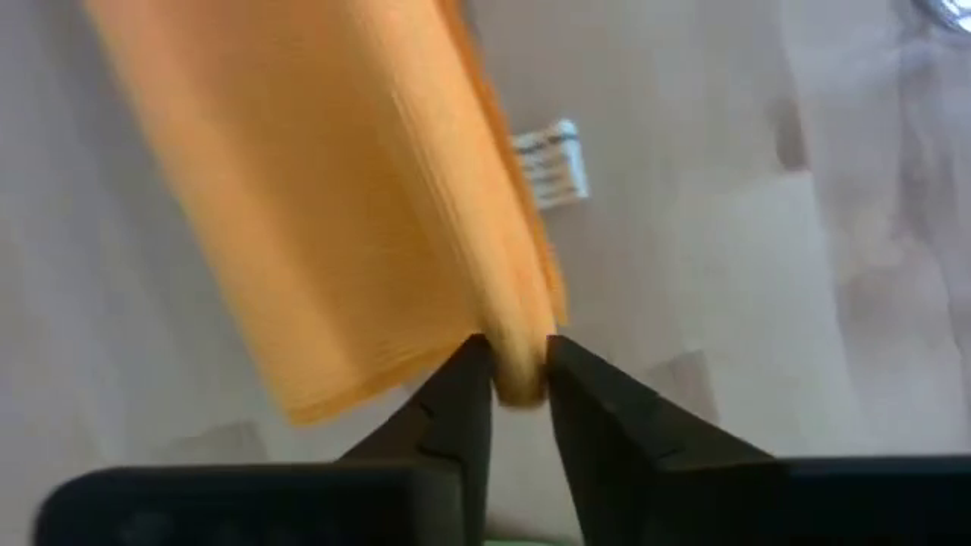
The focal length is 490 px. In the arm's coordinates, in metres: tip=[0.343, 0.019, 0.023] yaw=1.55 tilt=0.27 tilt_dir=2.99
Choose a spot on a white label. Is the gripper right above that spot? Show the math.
White label: pixel (549, 160)
Spot straight below the gripper: (530, 356)
Gap right in the image ≈ 0.010 m
Gap up in the image ≈ 0.048 m
Image right, in the arm's axes = (cos(yaw), sin(yaw)) = (cos(1.55), sin(1.55)) = (0.021, 1.000)
Image up, in the arm's axes = (-sin(yaw), cos(yaw)) = (-1.000, 0.021)
Move = gap right × image right + gap up × image up = 0.010 × (0.021, 1.000) + 0.048 × (-1.000, 0.021) = (-0.048, 0.011) m
Target = tip + move = (0.343, 0.019) + (-0.048, 0.011) = (0.295, 0.030) m
Length of the move = √((-0.048)² + 0.011²) = 0.049 m
Lined up (within 0.02 m)? 0.049 ≥ 0.02, so no
